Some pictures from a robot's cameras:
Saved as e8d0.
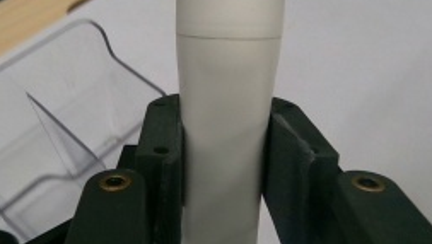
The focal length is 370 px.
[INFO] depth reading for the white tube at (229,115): 90 mm
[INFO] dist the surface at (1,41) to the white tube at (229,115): 341 mm
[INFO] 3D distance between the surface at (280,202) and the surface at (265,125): 20 mm
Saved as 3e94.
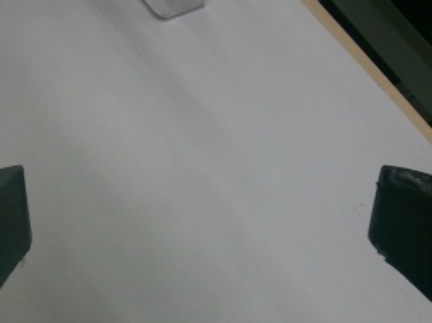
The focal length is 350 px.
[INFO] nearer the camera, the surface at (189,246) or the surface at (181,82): The surface at (189,246)
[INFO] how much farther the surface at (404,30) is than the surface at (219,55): 1243 mm
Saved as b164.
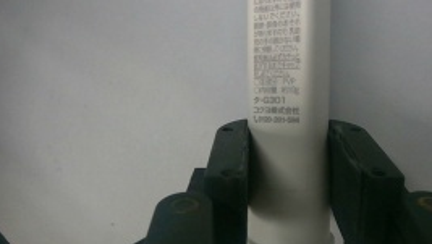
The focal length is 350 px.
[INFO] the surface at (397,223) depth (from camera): 66 mm
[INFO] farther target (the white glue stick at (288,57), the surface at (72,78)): The surface at (72,78)
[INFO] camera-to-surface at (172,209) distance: 69 mm
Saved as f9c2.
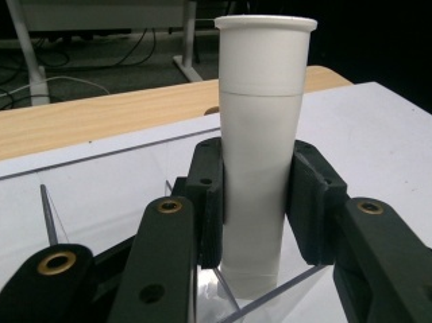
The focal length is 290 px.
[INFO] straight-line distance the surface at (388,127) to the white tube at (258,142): 307 mm
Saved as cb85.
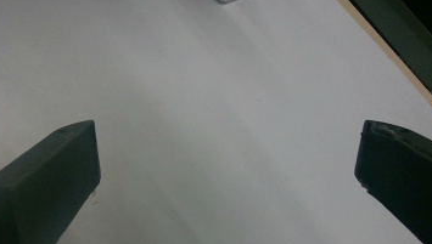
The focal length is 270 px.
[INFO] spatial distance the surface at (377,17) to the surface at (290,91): 1559 mm
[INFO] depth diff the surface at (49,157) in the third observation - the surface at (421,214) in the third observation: 157 mm
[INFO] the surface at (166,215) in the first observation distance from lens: 79 mm
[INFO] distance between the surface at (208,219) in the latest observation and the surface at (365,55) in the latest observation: 277 mm
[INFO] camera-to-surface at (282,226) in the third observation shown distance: 89 mm
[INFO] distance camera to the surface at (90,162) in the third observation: 195 mm
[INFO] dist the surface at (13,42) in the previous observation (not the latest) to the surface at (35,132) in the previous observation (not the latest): 1796 mm
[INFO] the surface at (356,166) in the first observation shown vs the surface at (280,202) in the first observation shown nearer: The surface at (280,202) in the first observation shown
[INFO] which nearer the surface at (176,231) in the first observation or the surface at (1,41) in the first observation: The surface at (176,231) in the first observation
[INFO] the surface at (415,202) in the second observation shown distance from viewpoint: 82 mm
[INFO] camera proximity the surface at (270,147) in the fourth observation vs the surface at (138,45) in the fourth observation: The surface at (270,147) in the fourth observation
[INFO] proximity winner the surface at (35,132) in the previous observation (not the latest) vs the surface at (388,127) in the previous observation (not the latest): The surface at (35,132) in the previous observation (not the latest)
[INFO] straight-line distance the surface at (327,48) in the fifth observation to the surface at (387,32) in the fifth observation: 1474 mm
